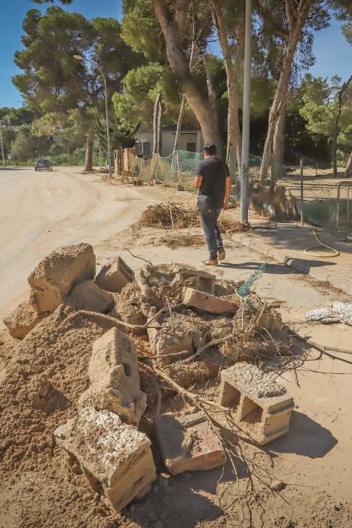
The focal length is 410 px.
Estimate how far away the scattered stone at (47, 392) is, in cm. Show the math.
Edges: (33, 376), (64, 409)
Real span ≈ 33.5 cm
Span in the image = sqrt((64 - 33)^2 + (409 - 376)^2) = 45 px
Distance from the camera = focal length * real span / span in the image = 410 * 33.5 / 45 = 305.2 cm
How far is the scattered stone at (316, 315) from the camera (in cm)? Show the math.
Edges: (305, 316), (331, 311)
Real span ≈ 30.2 cm
Span in the image = sqrt((331 - 305)^2 + (316 - 311)^2) = 26 px
Distance from the camera = focal length * real span / span in the image = 410 * 30.2 / 26 = 476.2 cm
